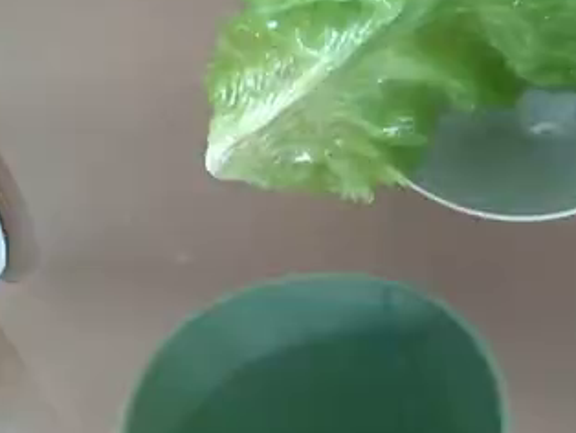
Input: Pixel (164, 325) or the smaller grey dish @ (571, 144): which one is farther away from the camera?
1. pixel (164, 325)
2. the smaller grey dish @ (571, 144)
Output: 1
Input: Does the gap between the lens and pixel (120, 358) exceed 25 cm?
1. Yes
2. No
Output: 1
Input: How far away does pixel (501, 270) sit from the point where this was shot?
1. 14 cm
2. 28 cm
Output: 2
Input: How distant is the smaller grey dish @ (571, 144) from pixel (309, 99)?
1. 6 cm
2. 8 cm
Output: 2
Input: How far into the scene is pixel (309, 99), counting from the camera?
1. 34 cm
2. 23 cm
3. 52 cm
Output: 2
